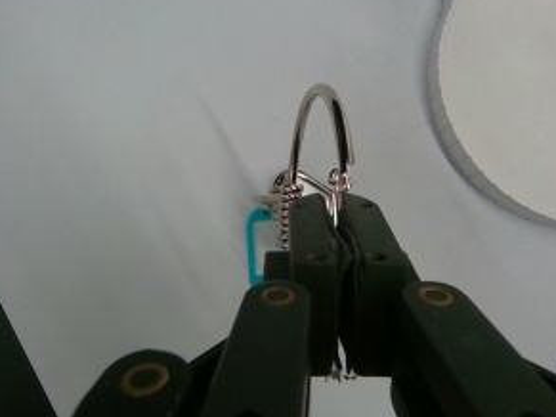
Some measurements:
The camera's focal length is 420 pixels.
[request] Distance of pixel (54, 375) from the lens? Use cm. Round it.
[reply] 22 cm
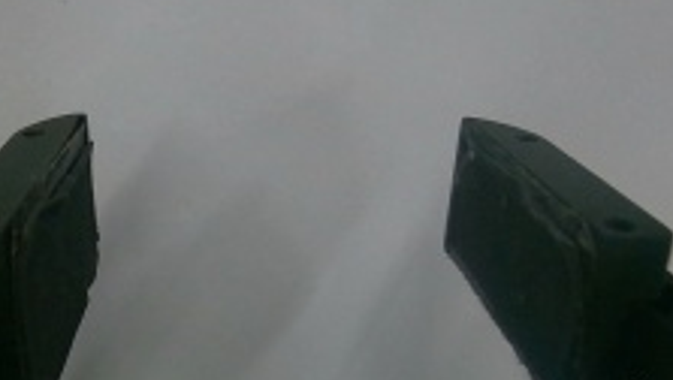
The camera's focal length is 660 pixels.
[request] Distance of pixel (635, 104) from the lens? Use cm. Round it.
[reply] 16 cm
